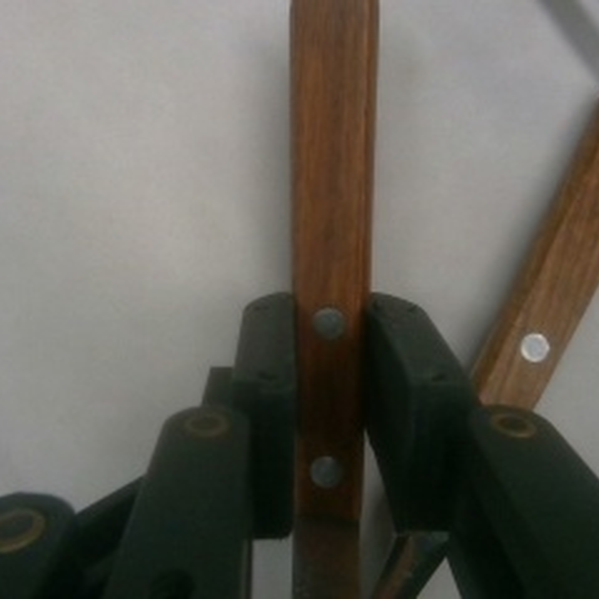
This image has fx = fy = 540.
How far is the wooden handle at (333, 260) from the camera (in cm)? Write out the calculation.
True span ~ 1.2 cm
Edges: (293, 260), (368, 260)
Apparent span = 368 - 293 = 75 px
Depth = focal length * true span / apparent span = 540 * 1.2 / 75 = 8.6 cm
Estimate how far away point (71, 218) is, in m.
0.118
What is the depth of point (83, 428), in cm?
11.8
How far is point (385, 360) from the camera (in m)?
0.082
